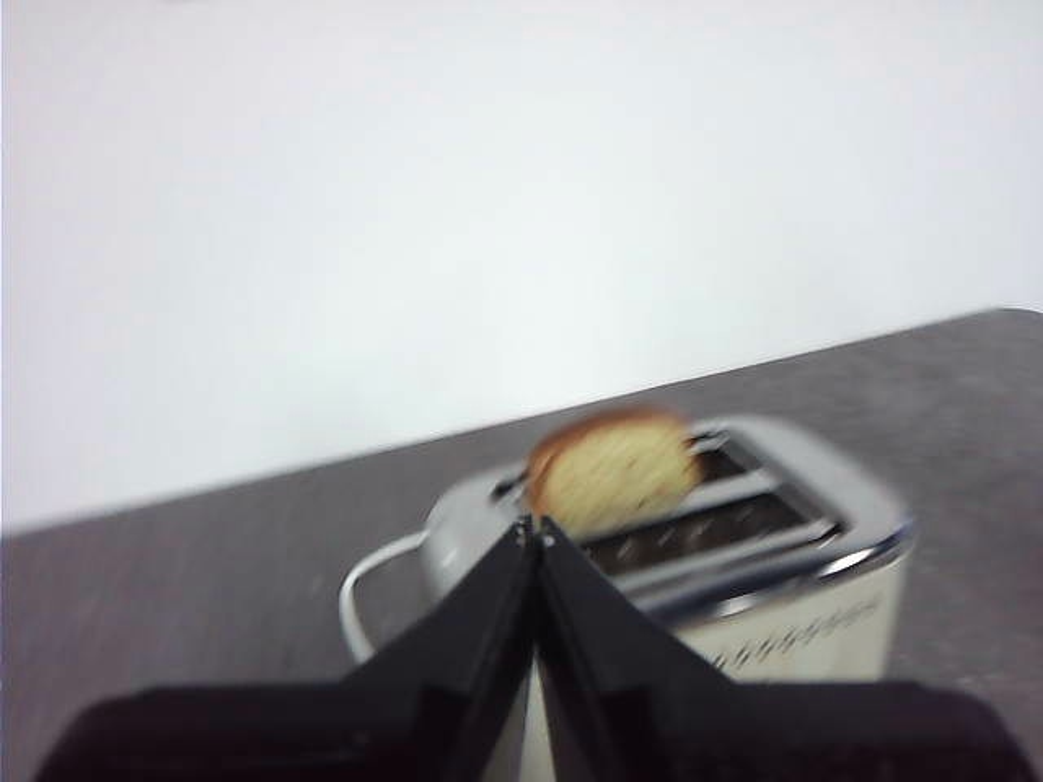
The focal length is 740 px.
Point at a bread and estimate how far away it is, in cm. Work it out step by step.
Location: (616, 468)
Edge pixels: (529, 499), (687, 443)
Apparent size = sqrt((687 - 529)**2 + (499 - 443)**2) = 168 px
Actual size ~ 10.1 cm
Depth = focal length * actual size / apparent size = 740 * 10.1 / 168 = 44.5 cm
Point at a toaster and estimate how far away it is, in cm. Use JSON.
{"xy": [773, 571], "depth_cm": 36.3}
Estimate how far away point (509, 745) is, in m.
0.107
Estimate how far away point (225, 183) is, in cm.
66.6
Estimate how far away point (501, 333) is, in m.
0.828
